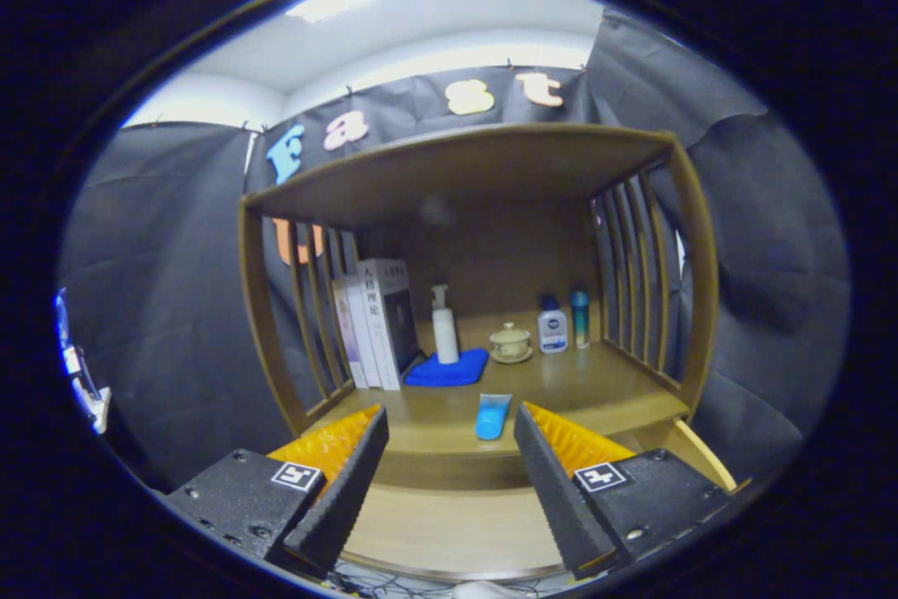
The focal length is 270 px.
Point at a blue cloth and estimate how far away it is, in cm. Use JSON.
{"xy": [433, 375], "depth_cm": 46.7}
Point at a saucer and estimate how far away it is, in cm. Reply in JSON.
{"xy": [503, 360], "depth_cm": 51.0}
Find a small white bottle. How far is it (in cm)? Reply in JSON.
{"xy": [551, 319], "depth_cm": 51.3}
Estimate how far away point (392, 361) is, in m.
0.446
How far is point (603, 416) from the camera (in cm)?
27.3
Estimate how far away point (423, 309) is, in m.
0.569
